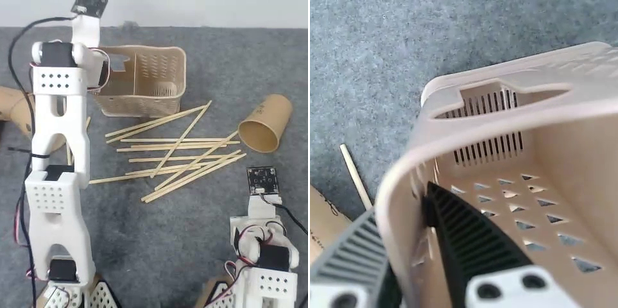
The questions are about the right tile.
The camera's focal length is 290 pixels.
What depth would a depth sensor at the camera report for pixel (x=473, y=247)? Give it in cm. Roughly is fine. Number only. 9
What is the distance between the camera and pixel (x=317, y=244)? Give it in cm. Roughly is fine. Number only. 18
How far does pixel (x=462, y=57) lie from the point of view of this shot? Give it in cm. Roughly is fine. Number only. 24
Tell me how far into the scene pixel (x=387, y=27) sits, measured from the camera. Give it in cm. Roughly is fine. Number only. 24
